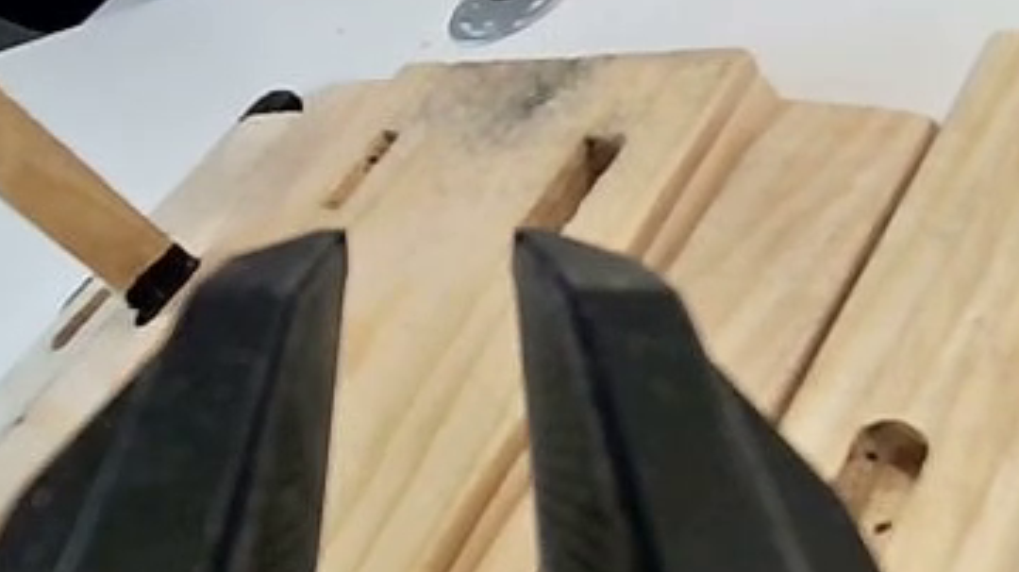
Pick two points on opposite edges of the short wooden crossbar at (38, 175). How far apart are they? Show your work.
True size ≈ 2.4 cm
Edge pixels: (11, 208), (64, 145)
Size in the image = √((64 - 11)² + (208 - 145)²) = 82 px
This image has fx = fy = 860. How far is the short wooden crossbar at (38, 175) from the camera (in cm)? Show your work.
Depth = focal length · true size / size in the image = 860 · 2.4 / 82 = 25.2 cm
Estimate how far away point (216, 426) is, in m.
0.063
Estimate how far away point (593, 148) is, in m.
0.217
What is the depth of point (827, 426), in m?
0.140
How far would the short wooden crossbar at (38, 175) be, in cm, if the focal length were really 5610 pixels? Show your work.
Depth = focal length · true size / size in the image = 5610 · 2.4 / 82 = 164.2 cm
